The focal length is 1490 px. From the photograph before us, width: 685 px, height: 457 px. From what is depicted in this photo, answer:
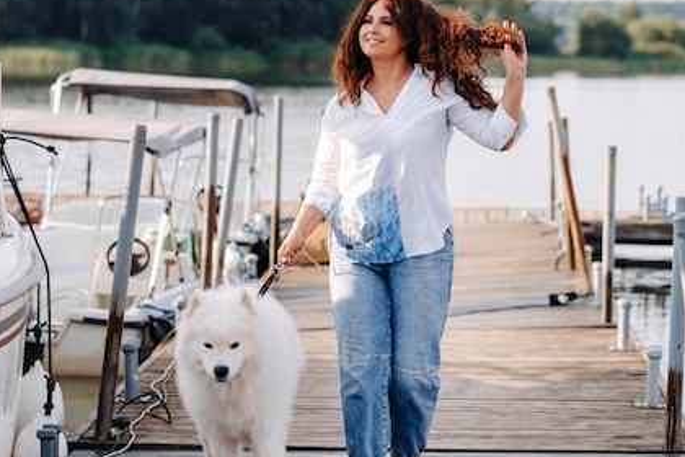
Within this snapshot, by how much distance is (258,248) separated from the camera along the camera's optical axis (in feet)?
56.6

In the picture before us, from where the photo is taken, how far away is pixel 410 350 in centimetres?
557

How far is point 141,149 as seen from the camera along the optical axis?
748 cm

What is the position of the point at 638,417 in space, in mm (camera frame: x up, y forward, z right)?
(-1010, 7998, 1586)

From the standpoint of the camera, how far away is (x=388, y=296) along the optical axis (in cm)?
560

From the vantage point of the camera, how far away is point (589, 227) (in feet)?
65.6

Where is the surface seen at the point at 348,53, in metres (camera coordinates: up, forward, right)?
(0.67, 5.65, 0.02)

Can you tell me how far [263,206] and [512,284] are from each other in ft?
31.5

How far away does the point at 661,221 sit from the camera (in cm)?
2025

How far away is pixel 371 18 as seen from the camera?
18.3ft

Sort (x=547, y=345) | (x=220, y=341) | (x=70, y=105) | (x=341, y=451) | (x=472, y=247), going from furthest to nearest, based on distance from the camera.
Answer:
(x=70, y=105), (x=472, y=247), (x=547, y=345), (x=341, y=451), (x=220, y=341)

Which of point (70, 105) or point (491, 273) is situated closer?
point (491, 273)

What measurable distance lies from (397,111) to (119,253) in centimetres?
227

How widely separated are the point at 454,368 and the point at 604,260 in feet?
7.94

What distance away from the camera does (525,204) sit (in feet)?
94.2

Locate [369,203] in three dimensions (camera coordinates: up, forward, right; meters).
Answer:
(0.09, 5.54, 0.10)

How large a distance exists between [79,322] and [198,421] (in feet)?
23.8

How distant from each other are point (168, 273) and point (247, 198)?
164 inches

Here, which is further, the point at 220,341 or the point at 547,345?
the point at 547,345

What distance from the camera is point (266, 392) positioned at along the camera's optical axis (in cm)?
566

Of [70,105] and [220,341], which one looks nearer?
[220,341]

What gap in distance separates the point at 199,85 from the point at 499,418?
366 inches

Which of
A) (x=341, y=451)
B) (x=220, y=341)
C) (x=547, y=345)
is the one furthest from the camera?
(x=547, y=345)
